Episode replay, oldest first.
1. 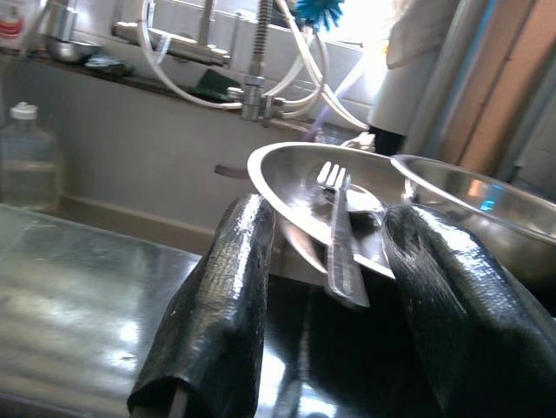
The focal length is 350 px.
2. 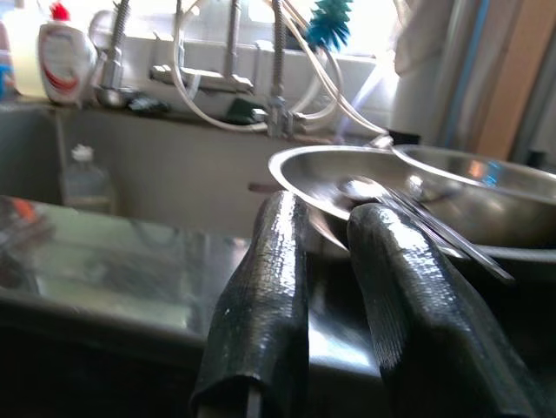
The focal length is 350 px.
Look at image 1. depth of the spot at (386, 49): 0.421 meters
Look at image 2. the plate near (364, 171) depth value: 0.297 meters
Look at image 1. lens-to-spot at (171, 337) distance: 0.056 meters
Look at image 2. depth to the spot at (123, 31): 0.448 meters
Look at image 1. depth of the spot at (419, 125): 0.369 meters
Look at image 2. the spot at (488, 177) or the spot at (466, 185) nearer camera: The spot at (466, 185)
